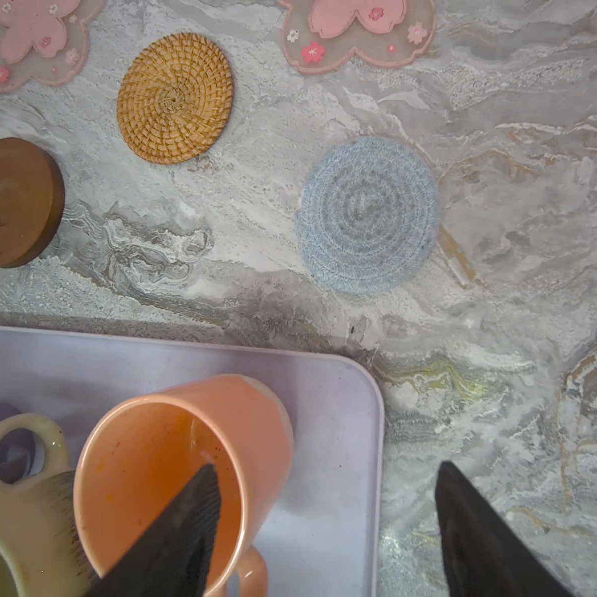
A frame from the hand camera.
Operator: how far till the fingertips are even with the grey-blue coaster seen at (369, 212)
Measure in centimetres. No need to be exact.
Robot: The grey-blue coaster seen at (369, 212): 18 cm.
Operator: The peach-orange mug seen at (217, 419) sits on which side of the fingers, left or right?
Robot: Easy: left.
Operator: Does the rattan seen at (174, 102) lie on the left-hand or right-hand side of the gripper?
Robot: Looks like left.
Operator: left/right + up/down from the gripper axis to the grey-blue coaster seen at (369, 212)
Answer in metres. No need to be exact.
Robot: Move 0.03 m to the right and 0.03 m up.
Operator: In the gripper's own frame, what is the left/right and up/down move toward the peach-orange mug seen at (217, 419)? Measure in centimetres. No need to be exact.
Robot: The in-plane displacement from the gripper axis to the peach-orange mug seen at (217, 419) amounts to 5 cm to the left and 3 cm down.
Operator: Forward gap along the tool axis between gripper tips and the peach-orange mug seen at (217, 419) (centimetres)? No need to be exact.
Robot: Estimated 5 cm.
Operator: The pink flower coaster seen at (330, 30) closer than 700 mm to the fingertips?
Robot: Yep.
